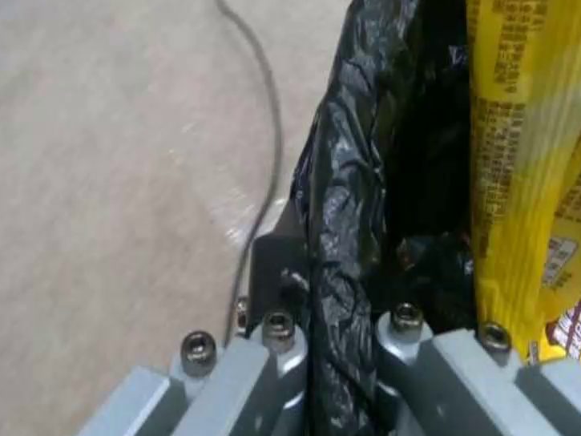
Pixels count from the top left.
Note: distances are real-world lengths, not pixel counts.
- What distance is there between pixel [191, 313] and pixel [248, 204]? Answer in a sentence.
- The real-world distance between pixel [191, 313] and pixel [248, 204] is approximately 4.9 in.
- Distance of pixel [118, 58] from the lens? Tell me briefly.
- In camera coordinates, pixel [118, 58] has a depth of 25.7 in.
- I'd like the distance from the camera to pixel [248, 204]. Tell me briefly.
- Pixel [248, 204] is at a depth of 19.5 in.
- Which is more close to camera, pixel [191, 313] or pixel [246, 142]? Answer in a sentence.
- Measured from the camera, the closer of pixel [191, 313] and pixel [246, 142] is pixel [191, 313].
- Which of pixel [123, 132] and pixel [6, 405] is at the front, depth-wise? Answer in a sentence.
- Looking at pixel [123, 132] and pixel [6, 405], what sits nearer the lens is pixel [6, 405].
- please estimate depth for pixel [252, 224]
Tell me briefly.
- Pixel [252, 224] is at a depth of 18.9 in.
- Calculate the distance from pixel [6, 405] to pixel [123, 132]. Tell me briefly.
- Pixel [6, 405] and pixel [123, 132] are 12.2 in apart.
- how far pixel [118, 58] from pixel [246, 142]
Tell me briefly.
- As the crow flies, pixel [118, 58] to pixel [246, 142] is 11.3 in.
